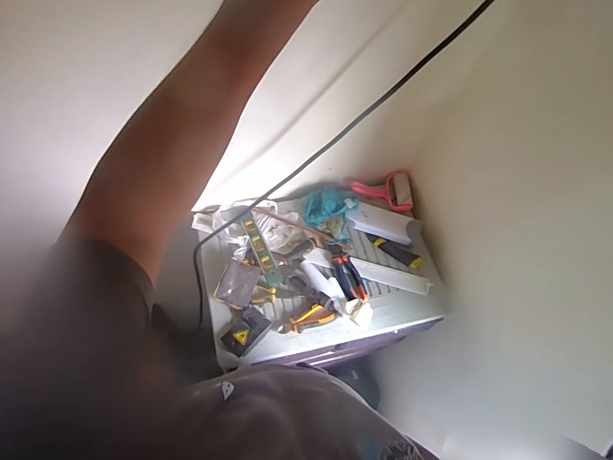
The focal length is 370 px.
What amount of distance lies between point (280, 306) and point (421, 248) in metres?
0.410

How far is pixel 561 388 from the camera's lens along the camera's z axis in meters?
0.977

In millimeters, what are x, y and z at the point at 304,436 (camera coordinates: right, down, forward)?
(-3, 175, 311)

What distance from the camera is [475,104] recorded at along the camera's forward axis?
80.5 cm

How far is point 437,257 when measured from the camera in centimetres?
112.3

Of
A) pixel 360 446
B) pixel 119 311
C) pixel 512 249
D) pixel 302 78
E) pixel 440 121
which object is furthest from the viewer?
pixel 512 249

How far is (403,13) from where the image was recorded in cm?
61.5

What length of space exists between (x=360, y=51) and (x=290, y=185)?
1.410 ft

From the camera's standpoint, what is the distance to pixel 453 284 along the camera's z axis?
1115mm

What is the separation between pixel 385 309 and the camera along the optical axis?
3.053ft

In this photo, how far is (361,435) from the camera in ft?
1.093

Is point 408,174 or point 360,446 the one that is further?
point 408,174

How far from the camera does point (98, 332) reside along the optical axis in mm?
271

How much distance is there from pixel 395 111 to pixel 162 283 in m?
1.041

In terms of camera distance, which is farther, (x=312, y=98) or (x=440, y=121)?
(x=440, y=121)

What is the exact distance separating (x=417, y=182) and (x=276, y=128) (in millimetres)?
453

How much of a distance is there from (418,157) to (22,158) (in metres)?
1.078

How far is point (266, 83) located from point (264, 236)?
0.388 m

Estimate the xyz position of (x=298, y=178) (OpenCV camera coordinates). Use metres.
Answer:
(-0.025, -0.143, 1.020)

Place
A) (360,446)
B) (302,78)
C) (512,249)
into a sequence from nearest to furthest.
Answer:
(360,446) → (302,78) → (512,249)

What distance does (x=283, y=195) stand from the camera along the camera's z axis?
1035 millimetres

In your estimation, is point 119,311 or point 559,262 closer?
point 119,311

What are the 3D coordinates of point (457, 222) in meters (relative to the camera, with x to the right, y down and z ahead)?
(0.409, -0.020, 1.035)
